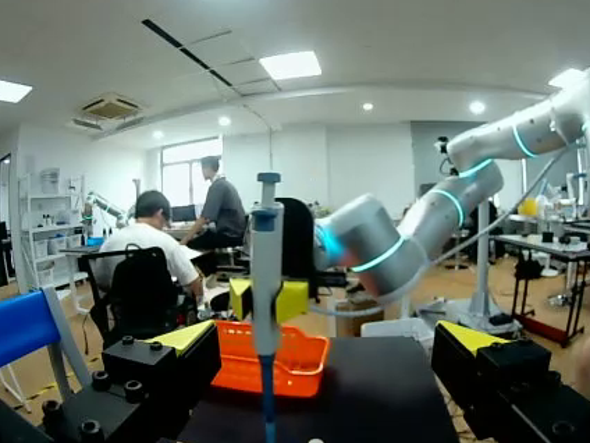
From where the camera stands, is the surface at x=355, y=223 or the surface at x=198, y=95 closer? The surface at x=355, y=223.
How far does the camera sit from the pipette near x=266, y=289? 0.22 metres.
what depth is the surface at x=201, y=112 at 4.01 metres.
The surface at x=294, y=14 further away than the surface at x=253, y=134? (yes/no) No.
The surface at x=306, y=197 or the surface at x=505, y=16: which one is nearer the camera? The surface at x=505, y=16.
